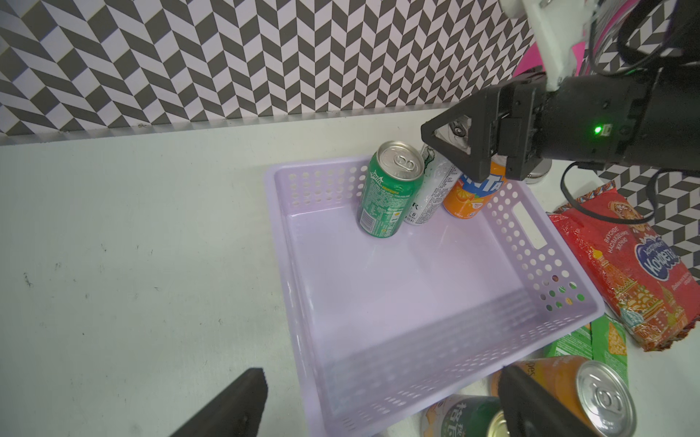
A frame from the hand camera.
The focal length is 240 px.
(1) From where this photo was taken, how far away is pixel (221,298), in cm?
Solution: 28 centimetres from the camera.
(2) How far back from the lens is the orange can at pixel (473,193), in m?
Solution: The depth is 0.35 metres.
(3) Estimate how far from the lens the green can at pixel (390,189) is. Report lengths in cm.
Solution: Around 27 centimetres.
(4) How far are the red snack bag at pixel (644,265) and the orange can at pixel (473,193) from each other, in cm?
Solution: Roughly 30 centimetres.
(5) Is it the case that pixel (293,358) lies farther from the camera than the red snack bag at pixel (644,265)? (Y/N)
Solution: N
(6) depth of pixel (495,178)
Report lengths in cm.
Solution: The depth is 32 centimetres.
